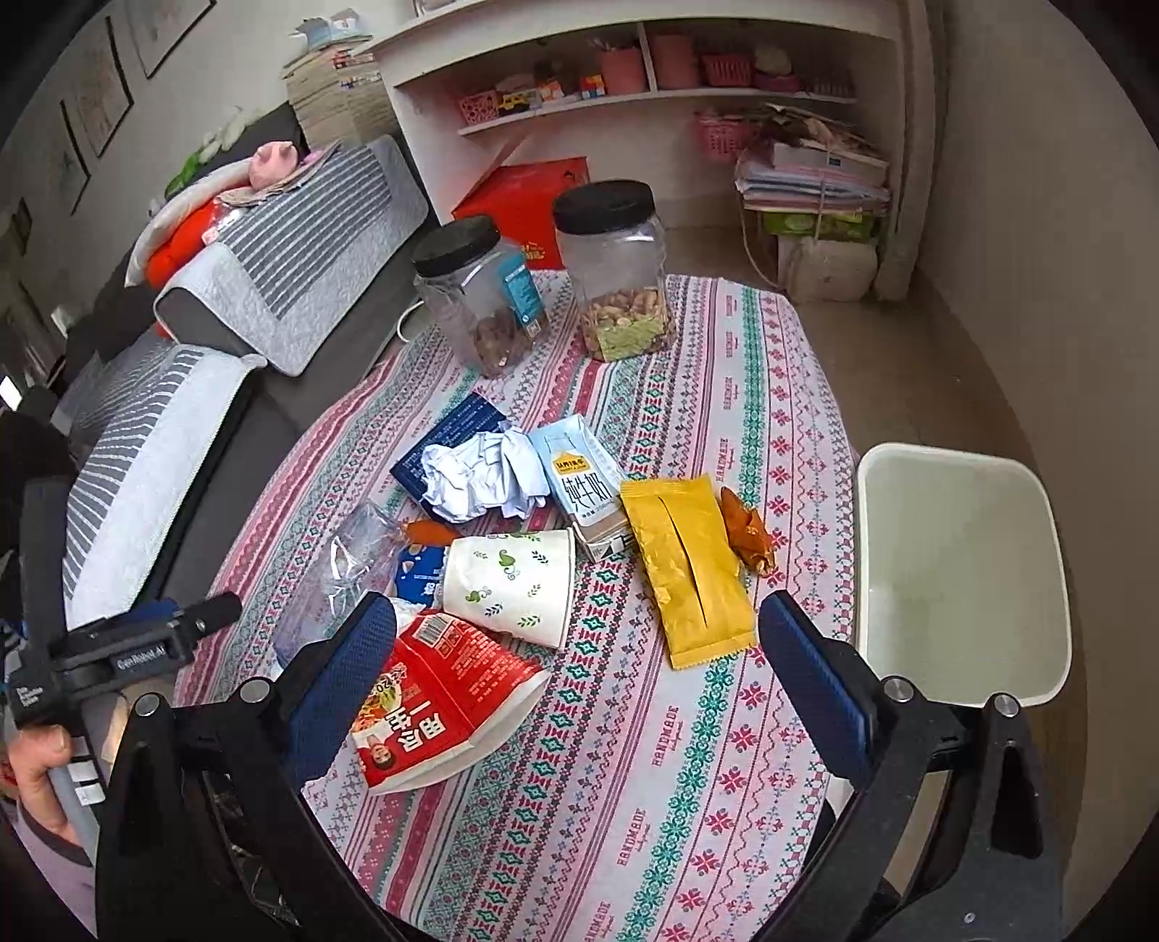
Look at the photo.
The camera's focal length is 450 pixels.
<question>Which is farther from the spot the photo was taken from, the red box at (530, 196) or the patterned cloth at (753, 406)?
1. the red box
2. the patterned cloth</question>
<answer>1</answer>
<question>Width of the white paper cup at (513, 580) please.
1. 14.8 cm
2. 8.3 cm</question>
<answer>2</answer>
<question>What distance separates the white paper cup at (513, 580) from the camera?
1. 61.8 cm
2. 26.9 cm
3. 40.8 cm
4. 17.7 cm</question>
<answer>2</answer>
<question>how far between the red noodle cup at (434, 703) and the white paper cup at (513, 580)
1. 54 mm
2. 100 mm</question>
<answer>2</answer>
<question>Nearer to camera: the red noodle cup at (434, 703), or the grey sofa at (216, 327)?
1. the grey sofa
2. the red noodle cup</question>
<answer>2</answer>
